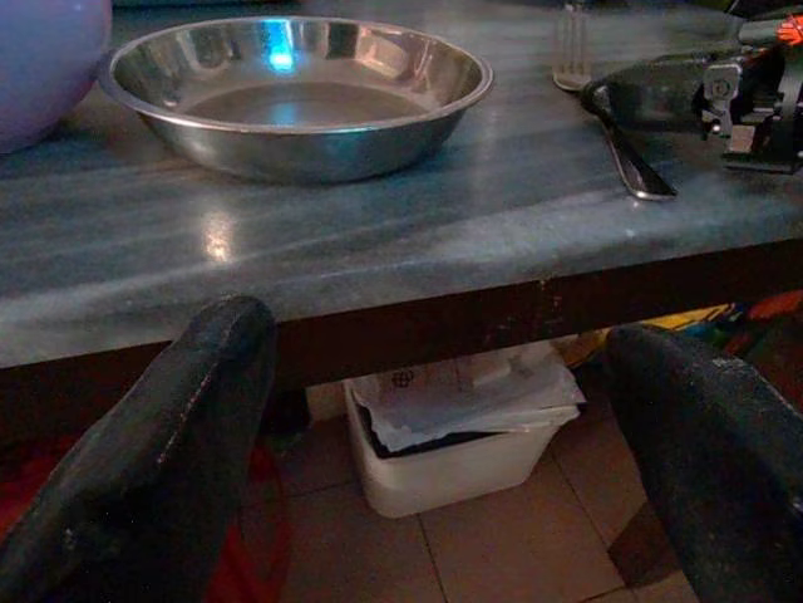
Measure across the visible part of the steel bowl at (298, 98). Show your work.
Real size ≈ 13.4 cm
Opposite edges: (105, 90), (470, 106)
Size in pixels = √((470 - 105)² + (106 - 90)²) = 365 px
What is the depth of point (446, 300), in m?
0.18
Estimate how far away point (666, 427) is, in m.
0.08
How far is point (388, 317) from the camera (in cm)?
17.8
